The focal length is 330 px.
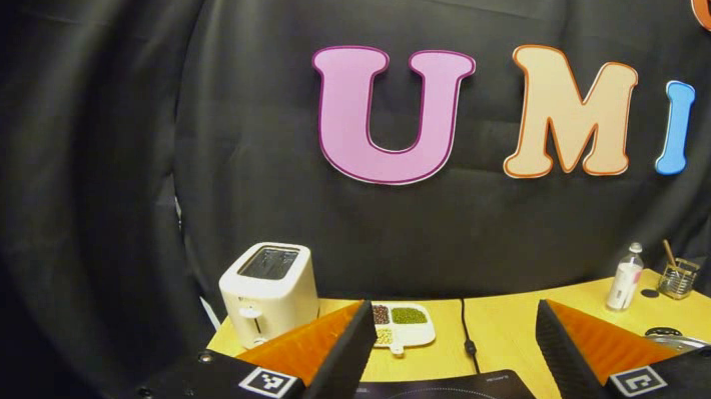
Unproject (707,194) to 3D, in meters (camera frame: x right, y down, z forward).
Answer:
(1.037, 0.033, 0.523)

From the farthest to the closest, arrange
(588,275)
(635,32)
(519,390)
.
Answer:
(588,275)
(635,32)
(519,390)

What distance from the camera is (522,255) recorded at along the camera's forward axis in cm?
63.9

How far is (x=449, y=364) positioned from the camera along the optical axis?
0.459 metres

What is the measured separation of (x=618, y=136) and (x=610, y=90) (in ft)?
0.400

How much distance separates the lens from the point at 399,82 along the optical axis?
54.3 cm

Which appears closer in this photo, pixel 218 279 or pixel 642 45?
pixel 642 45

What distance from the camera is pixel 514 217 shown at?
0.604 m

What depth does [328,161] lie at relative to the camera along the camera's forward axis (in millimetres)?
611

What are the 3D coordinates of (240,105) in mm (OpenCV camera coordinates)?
(-245, -201, 601)

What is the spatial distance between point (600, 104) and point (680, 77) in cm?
32.6

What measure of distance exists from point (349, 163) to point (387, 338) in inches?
14.68

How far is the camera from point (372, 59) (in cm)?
53.4

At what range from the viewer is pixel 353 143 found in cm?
59.1

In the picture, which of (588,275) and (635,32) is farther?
(588,275)

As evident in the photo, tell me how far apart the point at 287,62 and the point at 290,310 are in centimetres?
49.4

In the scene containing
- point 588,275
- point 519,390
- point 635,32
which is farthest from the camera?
point 588,275

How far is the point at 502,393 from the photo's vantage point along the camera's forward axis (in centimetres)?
32.8

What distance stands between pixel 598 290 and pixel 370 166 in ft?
2.135

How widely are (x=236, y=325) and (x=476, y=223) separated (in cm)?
50.3

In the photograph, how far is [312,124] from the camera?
0.596 meters

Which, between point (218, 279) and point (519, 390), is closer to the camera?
point (519, 390)

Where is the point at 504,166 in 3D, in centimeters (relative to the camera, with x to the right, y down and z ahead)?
(28.4, -7.0, 56.3)
